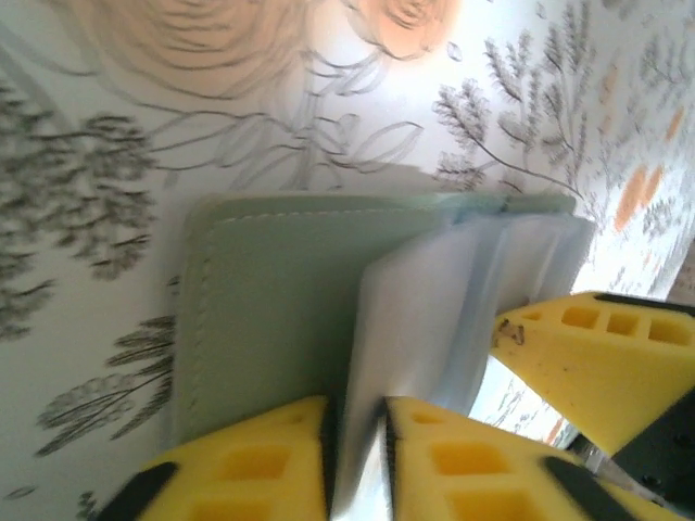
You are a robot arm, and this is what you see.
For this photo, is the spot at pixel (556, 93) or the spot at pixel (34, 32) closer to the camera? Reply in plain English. Between the spot at pixel (34, 32) and the spot at pixel (556, 93), the nearer to the camera turns out to be the spot at pixel (34, 32).
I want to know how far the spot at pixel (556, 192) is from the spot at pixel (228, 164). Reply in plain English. Going straight from the spot at pixel (556, 192) to the spot at pixel (228, 164) covers 5.5 inches.
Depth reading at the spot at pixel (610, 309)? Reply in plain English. The depth of the spot at pixel (610, 309) is 5.4 inches.
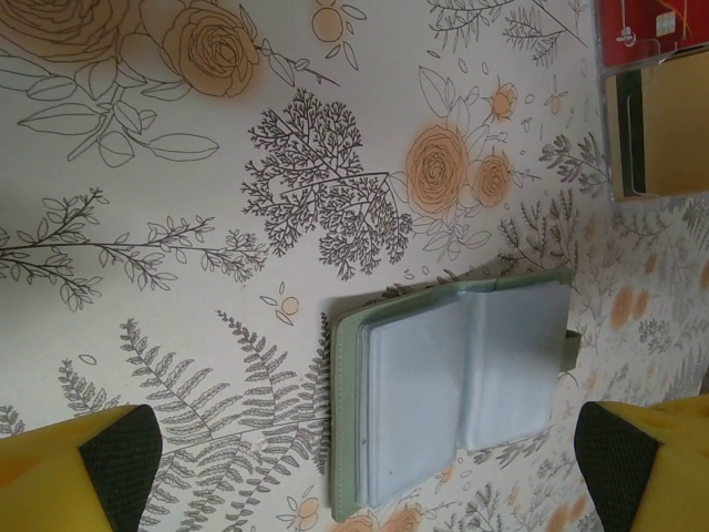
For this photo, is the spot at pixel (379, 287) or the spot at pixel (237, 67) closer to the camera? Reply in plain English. Between the spot at pixel (237, 67) and the spot at pixel (379, 287), the nearer to the camera turns out to be the spot at pixel (237, 67).
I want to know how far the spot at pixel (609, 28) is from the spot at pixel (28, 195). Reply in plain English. Going straight from the spot at pixel (609, 28) to the spot at pixel (28, 195) covers 11.4 inches.
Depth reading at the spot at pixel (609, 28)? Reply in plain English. The depth of the spot at pixel (609, 28) is 9.6 inches.
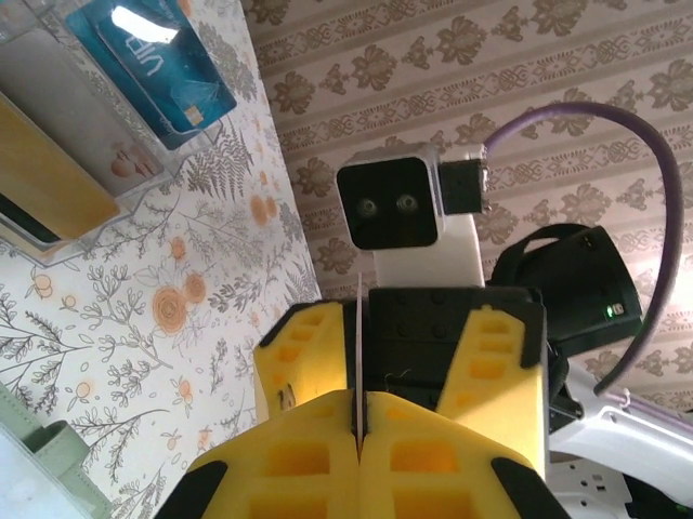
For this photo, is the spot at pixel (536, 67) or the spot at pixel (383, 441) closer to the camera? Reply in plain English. Between the spot at pixel (383, 441) and the spot at pixel (536, 67), the nearer to the camera turns out to be the spot at pixel (383, 441).
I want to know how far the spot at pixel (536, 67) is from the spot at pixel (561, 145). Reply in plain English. Going straight from the spot at pixel (536, 67) to the spot at pixel (561, 145) covers 4.6 inches.
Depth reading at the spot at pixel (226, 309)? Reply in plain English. The depth of the spot at pixel (226, 309) is 16.6 inches.
